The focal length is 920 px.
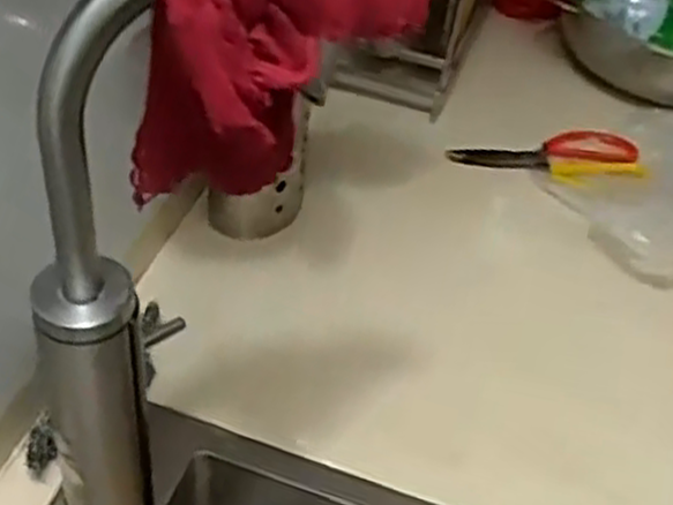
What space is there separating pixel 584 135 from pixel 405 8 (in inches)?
24.04

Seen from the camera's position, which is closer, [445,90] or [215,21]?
[215,21]

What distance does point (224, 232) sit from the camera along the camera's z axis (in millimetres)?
844

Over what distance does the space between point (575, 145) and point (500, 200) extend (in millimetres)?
113

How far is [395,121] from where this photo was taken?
100.1cm

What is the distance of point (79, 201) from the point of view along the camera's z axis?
1.463 ft

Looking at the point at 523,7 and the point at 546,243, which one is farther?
the point at 523,7

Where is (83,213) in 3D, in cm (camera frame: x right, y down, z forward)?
(-12.7, -1.9, 45.4)

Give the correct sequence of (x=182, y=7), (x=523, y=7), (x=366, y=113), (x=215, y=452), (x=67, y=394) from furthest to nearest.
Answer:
(x=523, y=7)
(x=366, y=113)
(x=215, y=452)
(x=67, y=394)
(x=182, y=7)

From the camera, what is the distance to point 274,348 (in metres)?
0.76

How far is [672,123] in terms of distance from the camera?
3.254 feet

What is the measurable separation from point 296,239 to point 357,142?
0.14 meters

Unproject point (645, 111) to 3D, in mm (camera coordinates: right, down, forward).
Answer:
(334, -153, 1015)

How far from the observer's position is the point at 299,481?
0.68m

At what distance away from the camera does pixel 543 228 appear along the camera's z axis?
0.93 meters

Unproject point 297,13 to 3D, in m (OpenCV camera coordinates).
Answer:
(-0.017, -0.105, 0.400)

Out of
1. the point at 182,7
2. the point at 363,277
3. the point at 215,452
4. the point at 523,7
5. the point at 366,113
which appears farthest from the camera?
the point at 523,7

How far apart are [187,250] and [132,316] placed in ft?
0.99

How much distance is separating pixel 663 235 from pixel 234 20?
0.58m

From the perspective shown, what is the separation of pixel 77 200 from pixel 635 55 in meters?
0.77

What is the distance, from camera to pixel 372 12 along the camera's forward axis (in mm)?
430

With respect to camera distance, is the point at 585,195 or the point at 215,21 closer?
the point at 215,21

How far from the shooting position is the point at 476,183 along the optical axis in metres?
0.95
